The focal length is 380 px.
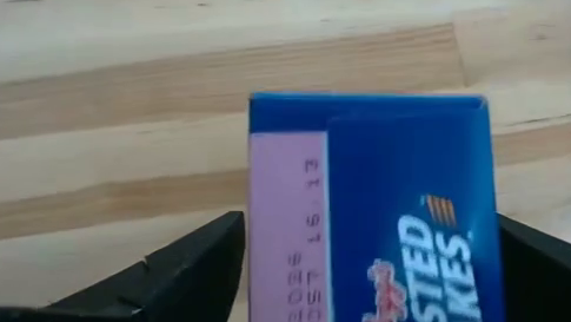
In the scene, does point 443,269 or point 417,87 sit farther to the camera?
point 417,87

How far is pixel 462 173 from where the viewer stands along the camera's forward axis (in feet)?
0.202

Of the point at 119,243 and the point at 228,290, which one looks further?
the point at 119,243

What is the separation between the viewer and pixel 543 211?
0.601 ft

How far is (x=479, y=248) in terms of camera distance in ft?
0.196

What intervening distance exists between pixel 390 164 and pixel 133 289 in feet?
0.154

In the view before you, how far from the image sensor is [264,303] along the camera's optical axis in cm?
5.9

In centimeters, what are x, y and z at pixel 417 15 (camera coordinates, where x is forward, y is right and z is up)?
(19.8, 7.1, 7.8)

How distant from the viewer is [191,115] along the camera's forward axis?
188 millimetres

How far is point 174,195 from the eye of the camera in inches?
7.19

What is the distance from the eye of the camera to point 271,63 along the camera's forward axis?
0.193 meters

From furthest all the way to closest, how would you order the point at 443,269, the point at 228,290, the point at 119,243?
the point at 119,243, the point at 228,290, the point at 443,269

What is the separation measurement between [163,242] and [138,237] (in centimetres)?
1.1

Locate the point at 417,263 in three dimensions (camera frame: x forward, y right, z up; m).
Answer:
(0.059, 0.021, -0.016)

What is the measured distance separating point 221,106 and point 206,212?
51 millimetres

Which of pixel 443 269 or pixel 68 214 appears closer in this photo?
pixel 443 269

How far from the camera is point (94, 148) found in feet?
0.608

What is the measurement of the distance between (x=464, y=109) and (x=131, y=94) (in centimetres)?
16.4

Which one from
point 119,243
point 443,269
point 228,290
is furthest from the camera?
point 119,243

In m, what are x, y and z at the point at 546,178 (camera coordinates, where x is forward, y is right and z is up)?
(0.186, 0.137, -0.009)

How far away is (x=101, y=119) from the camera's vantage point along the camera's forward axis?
0.614 feet

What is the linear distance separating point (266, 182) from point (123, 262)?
142 mm

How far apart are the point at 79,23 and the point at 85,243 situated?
10.4 centimetres
